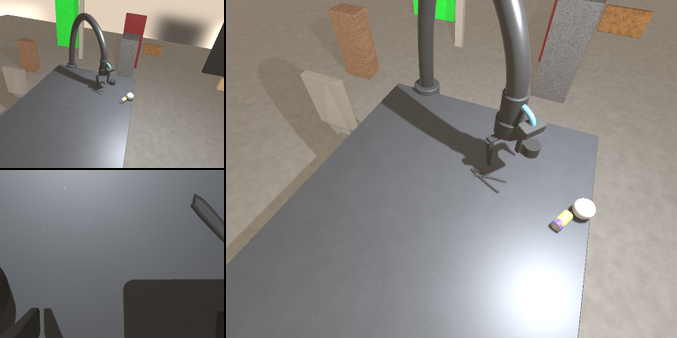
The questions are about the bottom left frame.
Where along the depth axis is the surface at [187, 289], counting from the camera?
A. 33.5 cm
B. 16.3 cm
B
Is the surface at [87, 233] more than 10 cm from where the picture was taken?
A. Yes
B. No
A
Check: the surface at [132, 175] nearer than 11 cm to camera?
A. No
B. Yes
A
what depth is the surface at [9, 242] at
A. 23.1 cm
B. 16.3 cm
B
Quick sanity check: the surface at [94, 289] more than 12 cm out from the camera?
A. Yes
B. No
A
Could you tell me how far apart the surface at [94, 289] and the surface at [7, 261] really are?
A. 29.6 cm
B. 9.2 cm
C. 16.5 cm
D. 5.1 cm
D
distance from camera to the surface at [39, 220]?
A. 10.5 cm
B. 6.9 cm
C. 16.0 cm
C
